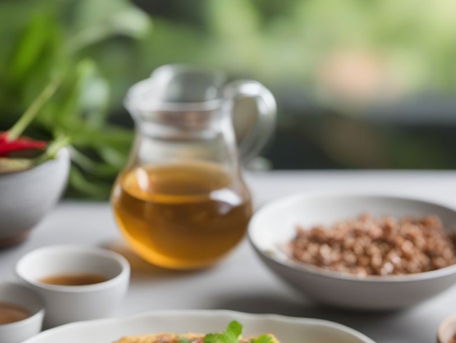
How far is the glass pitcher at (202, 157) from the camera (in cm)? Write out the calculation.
Edges: (190, 67), (190, 270)
Real size ~ 15.2 cm
Size in the image = 270 - 67 = 203 px
Focal length ~ 1830 px
Distance from the camera = focal length * real size / size in the image = 1830 * 15.2 / 203 = 137.0 cm
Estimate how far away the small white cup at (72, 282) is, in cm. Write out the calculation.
Edges: (15, 273), (130, 273)
Real size ~ 8.3 cm
Size in the image = 130 - 15 = 115 px
Distance from the camera = focal length * real size / size in the image = 1830 * 8.3 / 115 = 132.1 cm
